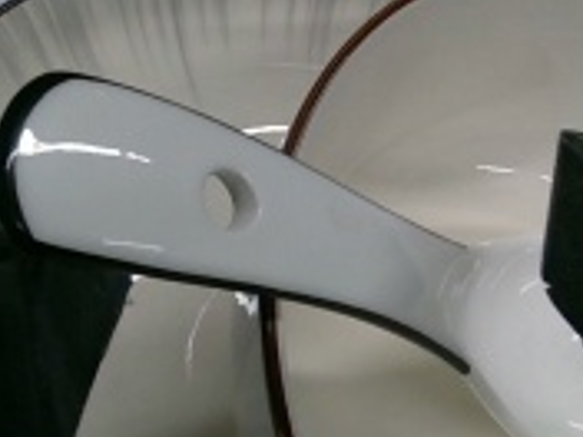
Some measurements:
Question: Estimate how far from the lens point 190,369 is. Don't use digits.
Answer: Fourteen centimetres.

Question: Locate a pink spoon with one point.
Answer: No pink spoon in view.

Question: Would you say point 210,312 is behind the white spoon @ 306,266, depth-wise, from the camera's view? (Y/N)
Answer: Y.

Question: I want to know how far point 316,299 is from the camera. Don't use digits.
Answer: Eight centimetres.

